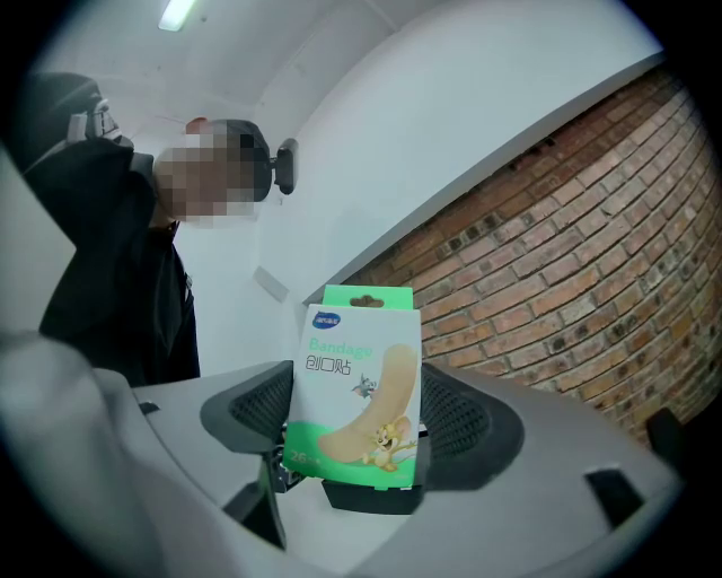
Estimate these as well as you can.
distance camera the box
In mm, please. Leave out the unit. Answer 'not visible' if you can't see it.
81
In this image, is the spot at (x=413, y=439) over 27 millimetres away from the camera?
Yes
